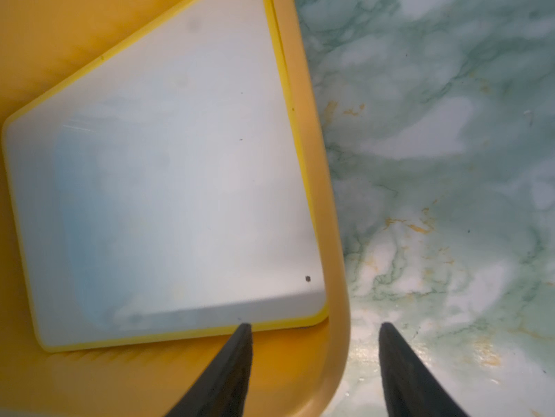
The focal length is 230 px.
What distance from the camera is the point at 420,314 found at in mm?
133

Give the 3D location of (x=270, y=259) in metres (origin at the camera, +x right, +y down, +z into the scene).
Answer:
(-0.003, 0.033, 0.163)

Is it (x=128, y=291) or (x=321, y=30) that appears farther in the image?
(x=128, y=291)

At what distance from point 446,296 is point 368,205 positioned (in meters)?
0.067

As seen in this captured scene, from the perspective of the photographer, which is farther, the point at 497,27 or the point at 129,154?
the point at 129,154

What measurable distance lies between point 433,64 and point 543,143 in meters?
0.069

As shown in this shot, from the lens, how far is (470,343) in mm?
123

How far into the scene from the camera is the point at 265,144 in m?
0.158

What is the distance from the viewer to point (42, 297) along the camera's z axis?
0.235 m

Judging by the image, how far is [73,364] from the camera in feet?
0.655

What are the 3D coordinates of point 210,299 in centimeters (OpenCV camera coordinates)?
(-4.7, 6.2, 17.8)

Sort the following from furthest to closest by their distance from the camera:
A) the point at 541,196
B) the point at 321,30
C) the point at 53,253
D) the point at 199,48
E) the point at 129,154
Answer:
the point at 53,253 > the point at 129,154 > the point at 199,48 > the point at 321,30 > the point at 541,196

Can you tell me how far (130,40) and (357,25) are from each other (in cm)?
16.7

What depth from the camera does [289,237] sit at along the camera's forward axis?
15.9 cm

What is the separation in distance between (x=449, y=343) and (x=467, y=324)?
0.015m

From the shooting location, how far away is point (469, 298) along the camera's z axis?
0.400ft

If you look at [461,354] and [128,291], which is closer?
[461,354]

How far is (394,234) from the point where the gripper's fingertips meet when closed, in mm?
80

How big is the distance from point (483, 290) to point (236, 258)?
15.4cm

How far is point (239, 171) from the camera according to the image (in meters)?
0.165

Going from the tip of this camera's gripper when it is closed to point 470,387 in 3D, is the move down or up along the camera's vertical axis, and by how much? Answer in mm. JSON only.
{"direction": "down", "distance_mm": 49}

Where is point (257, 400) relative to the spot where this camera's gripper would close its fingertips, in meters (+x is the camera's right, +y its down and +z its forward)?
(-0.021, 0.028, 0.009)

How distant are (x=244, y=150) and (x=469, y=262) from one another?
0.153 metres

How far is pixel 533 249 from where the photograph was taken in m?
0.108

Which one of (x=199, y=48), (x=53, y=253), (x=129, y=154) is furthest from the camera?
(x=53, y=253)

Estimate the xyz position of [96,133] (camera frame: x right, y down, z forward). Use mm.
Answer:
(-143, -56, 206)

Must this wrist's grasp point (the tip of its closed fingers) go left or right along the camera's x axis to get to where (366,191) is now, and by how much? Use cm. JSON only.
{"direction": "right", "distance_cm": 4.4}
